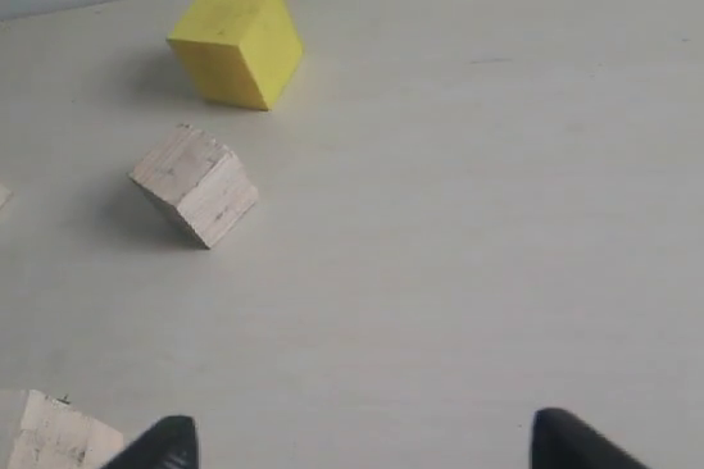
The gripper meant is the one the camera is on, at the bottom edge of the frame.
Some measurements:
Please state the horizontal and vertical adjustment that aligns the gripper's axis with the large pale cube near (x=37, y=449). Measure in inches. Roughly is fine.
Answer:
6 inches left / 4 inches down
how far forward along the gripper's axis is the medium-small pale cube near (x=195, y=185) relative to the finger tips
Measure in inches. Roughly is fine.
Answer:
11 inches
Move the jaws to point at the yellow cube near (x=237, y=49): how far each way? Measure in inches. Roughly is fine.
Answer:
3 inches left / 3 inches up
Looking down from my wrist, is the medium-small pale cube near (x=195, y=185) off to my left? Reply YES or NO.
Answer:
YES
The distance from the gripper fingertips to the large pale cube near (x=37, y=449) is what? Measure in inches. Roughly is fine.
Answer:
9 inches
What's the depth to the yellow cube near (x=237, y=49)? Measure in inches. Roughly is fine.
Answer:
16 inches
